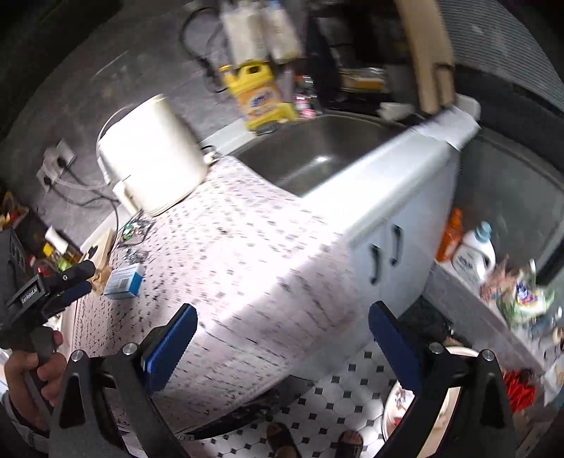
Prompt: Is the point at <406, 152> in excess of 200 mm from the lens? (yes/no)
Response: Yes

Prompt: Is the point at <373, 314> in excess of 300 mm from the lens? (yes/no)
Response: No

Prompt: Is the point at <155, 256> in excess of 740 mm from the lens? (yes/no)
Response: No

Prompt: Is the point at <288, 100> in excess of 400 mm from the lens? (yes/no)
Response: Yes

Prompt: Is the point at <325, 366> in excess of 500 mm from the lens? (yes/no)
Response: Yes

